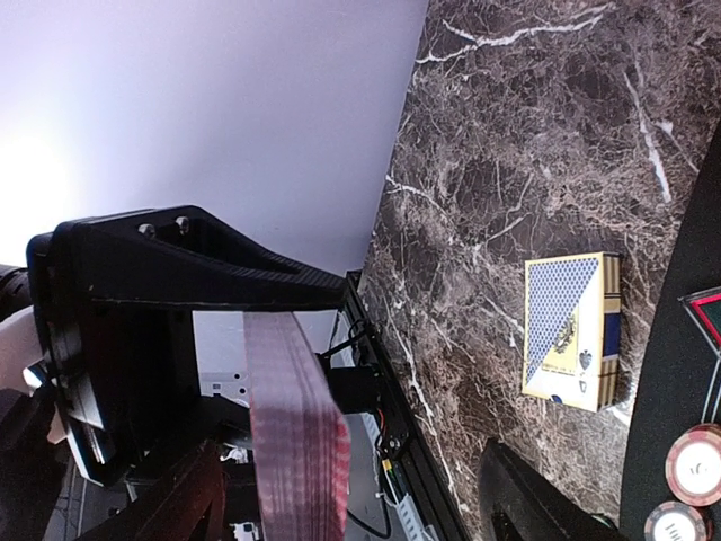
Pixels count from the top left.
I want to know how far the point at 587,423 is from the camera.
19.9 cm.
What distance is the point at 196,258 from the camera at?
10.0 cm.
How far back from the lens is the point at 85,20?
33.0 cm.
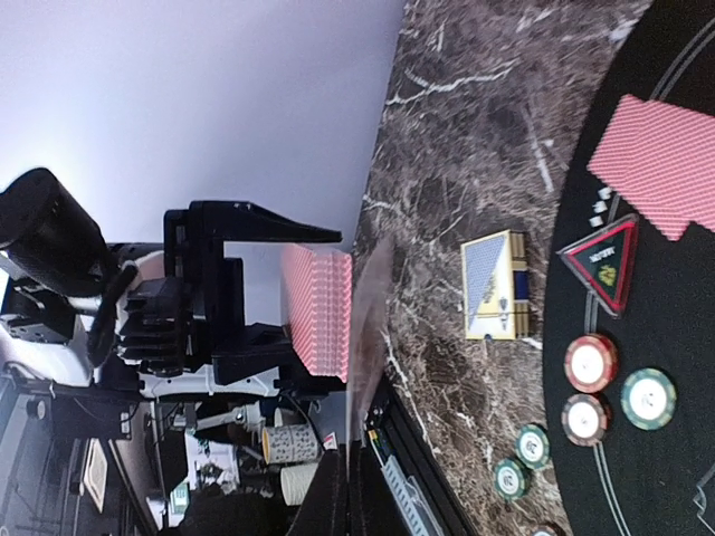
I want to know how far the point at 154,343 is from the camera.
13.2 cm.
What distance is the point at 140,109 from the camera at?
49.5 cm.
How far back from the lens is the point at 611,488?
19.2 cm.
